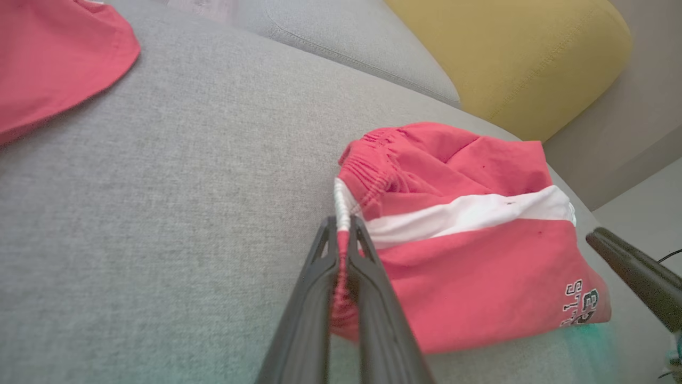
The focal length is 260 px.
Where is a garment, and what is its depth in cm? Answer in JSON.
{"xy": [468, 256], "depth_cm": 15.0}
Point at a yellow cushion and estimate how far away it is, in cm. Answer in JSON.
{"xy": [505, 58], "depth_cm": 65.2}
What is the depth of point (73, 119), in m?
0.127
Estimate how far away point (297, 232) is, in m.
0.150
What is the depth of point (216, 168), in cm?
14.9
